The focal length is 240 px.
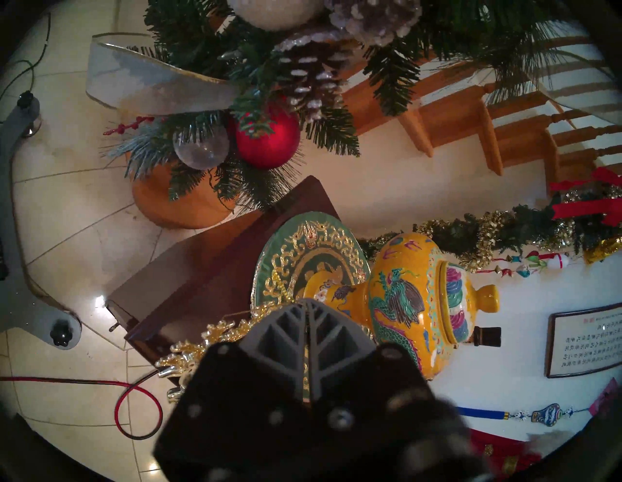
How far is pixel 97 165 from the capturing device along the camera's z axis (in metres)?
0.668

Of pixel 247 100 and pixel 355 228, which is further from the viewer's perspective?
pixel 355 228

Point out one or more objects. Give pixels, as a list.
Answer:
- ornament [222,331]

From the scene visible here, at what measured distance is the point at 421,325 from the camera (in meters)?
0.181

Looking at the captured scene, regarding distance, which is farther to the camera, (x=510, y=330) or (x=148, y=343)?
(x=510, y=330)

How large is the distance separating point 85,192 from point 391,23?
0.921 m

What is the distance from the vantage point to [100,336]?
2.014 ft

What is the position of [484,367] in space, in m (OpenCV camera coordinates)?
(0.914, 0.662, 1.048)

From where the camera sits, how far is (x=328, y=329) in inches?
3.47

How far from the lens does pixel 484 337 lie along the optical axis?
314 millimetres

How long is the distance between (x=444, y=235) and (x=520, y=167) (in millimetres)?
347

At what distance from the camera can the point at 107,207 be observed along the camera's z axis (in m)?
0.683

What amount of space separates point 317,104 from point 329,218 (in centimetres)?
21.7

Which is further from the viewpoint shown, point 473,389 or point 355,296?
point 473,389

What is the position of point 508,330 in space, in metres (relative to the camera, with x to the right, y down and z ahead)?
(0.980, 0.445, 0.985)

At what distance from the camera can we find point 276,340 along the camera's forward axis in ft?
0.261

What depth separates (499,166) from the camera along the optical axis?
686 mm

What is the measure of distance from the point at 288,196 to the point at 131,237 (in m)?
0.687
